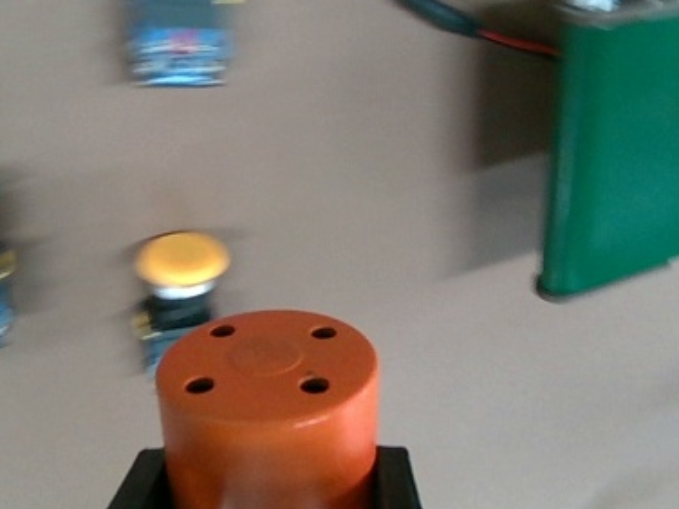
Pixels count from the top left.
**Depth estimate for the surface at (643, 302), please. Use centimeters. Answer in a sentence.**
In camera coordinates, the surface at (643, 302) has a depth of 53.7 cm.

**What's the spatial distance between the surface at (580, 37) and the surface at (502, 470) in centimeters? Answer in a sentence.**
A straight line from the surface at (580, 37) to the surface at (502, 470) would be 38.4 cm long.

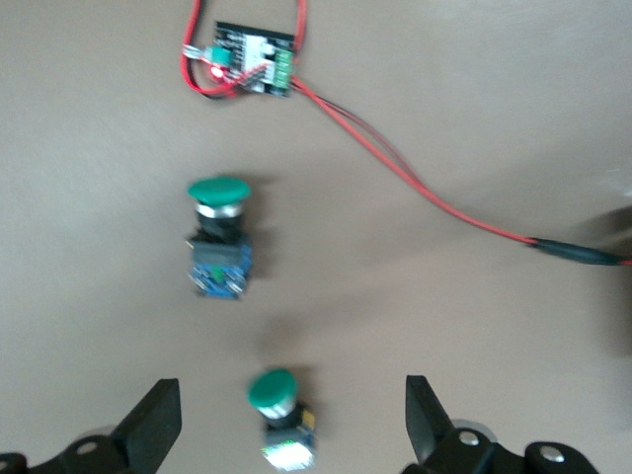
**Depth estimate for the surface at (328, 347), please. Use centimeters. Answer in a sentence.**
In camera coordinates, the surface at (328, 347) has a depth of 30.2 cm.

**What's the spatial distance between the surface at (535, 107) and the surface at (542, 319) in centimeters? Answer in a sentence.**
A straight line from the surface at (535, 107) to the surface at (542, 319) would be 15.0 cm long.

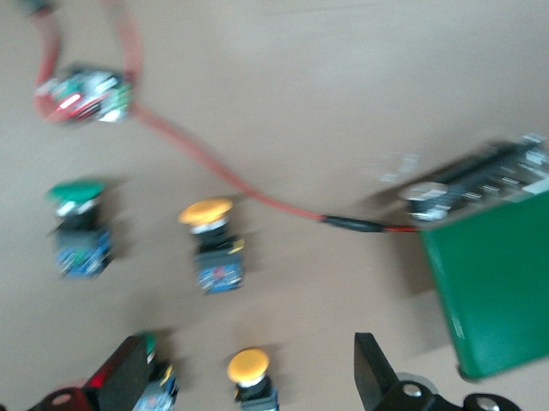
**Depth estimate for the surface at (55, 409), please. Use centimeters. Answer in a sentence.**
In camera coordinates, the surface at (55, 409) has a depth of 9.7 cm.

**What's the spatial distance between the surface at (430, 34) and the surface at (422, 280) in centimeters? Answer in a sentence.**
A straight line from the surface at (430, 34) to the surface at (422, 280) would be 22.4 cm long.

